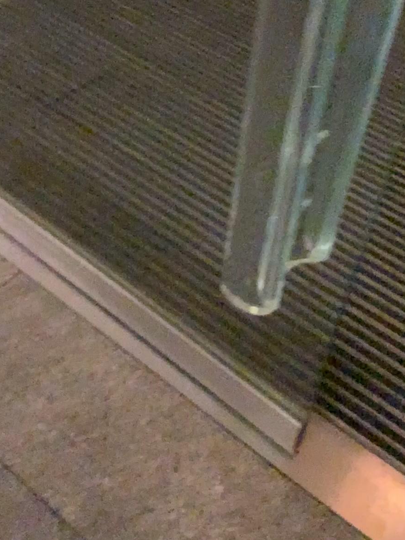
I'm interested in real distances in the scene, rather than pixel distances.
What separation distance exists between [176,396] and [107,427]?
0.46 ft

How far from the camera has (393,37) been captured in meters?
2.37

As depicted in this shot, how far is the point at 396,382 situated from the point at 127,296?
0.57 m

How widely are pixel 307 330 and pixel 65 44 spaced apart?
3.92 ft

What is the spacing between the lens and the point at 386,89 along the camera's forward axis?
2.17m

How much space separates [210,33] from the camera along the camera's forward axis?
2.27m

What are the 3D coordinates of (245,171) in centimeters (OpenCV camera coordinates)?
(11, -25, 187)

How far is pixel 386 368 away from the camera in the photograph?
1.51 m

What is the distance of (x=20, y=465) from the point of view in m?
1.31

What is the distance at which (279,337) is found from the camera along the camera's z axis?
1550 millimetres

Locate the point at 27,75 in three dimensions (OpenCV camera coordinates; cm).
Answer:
(-50, -55, 206)

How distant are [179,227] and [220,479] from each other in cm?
61

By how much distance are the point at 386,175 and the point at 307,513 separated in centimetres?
94

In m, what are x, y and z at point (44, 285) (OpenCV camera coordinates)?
(-0.33, 0.03, 1.57)

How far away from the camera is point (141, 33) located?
2.24 m

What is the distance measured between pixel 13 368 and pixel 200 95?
38.6 inches

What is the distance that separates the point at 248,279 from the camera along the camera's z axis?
5.39ft

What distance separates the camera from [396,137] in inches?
79.4
